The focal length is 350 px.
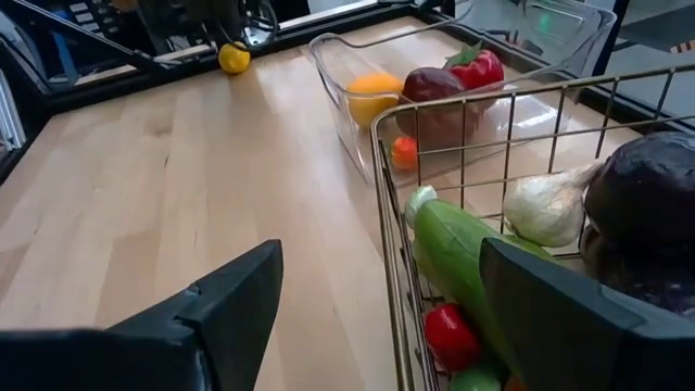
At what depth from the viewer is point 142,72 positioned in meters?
0.67

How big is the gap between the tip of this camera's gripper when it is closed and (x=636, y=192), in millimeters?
154

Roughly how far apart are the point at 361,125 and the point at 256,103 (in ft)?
0.59

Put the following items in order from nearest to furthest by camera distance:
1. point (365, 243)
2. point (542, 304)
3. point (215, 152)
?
point (542, 304)
point (365, 243)
point (215, 152)

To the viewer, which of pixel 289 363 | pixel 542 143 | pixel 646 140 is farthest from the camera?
pixel 542 143

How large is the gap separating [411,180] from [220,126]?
0.28m

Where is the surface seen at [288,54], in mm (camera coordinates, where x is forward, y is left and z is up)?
(637, 105, 252)

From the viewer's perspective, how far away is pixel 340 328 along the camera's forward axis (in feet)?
0.79

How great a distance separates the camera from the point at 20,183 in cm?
44.8

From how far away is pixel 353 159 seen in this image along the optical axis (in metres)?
0.38

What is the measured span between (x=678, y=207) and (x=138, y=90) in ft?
2.48

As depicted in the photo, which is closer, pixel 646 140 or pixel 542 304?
pixel 542 304

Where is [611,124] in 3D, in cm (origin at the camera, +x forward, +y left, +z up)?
(35.6, -27.0, 7.1)

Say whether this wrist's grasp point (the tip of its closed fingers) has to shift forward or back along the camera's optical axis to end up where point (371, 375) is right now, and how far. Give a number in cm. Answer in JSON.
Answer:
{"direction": "forward", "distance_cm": 10.7}

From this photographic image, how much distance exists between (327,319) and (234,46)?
0.56m

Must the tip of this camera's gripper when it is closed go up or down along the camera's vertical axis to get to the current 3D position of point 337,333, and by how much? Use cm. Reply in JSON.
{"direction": "down", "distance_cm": 7.6}

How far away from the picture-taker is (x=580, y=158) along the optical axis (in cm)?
32.5

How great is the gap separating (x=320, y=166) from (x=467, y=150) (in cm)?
15.1

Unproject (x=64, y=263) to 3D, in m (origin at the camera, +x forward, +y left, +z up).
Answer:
(0.326, 0.263, -0.064)

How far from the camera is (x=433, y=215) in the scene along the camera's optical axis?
0.21 metres

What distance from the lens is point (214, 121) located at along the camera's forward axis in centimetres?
48.6

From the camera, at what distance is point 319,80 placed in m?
0.53

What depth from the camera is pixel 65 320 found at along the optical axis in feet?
0.92

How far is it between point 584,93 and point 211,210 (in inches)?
16.60

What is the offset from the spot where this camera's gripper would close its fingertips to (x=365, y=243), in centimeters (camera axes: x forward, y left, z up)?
(18.2, -0.5, -2.2)

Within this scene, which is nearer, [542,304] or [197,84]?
[542,304]

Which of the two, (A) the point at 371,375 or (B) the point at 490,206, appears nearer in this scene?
(A) the point at 371,375
